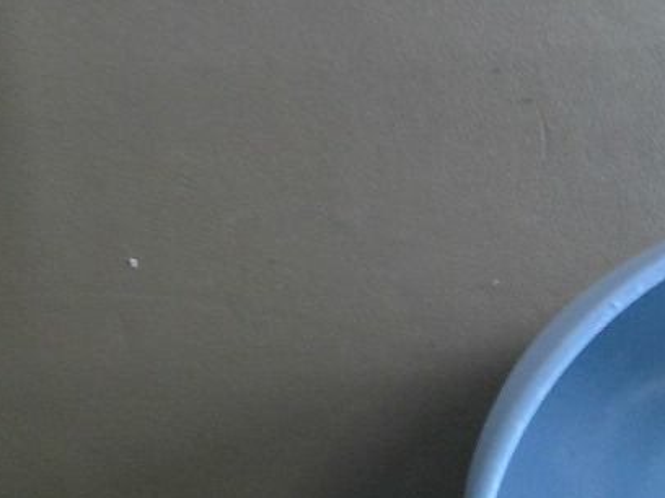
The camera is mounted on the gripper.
3D distance between the spot at (603, 244) and the spot at (524, 337):
2.9 centimeters.
depth at the spot at (638, 62):
17.4 centimeters.
the spot at (524, 337) distance from lens:
18.0 centimeters.
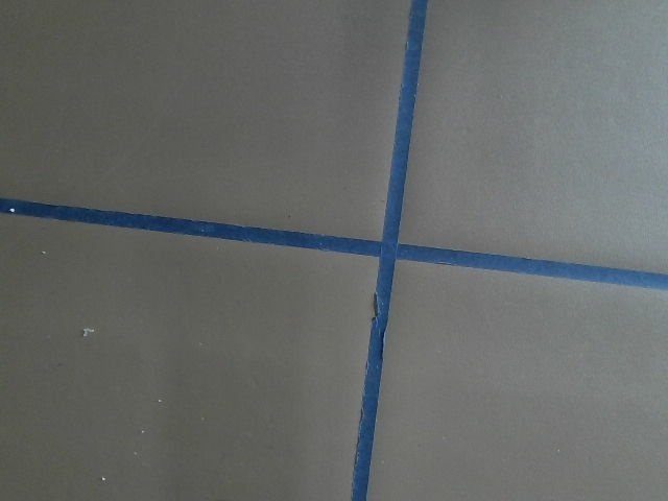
3D distance between the spot at (36, 90) and the spot at (150, 302):
16.0 centimeters.
depth at the spot at (354, 355):
31.6 centimeters.
the spot at (132, 384) distance from lens:
32.1 centimeters.
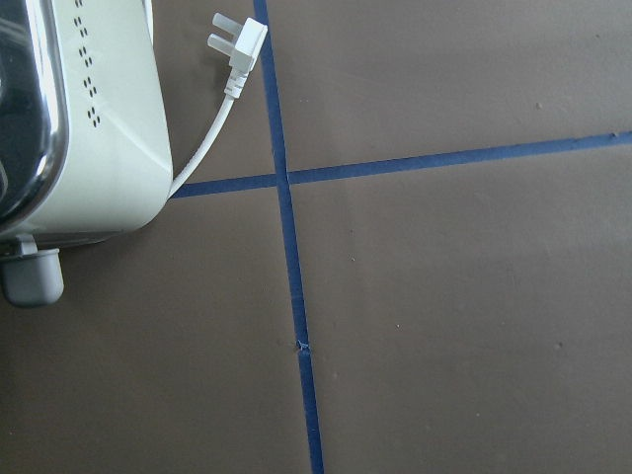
3D distance between the spot at (335, 199) and the spot at (328, 72):
9.7 centimeters.
depth at the spot at (61, 423):
35.7 centimeters.
the spot at (498, 110) distance from lens:
35.8 centimeters.
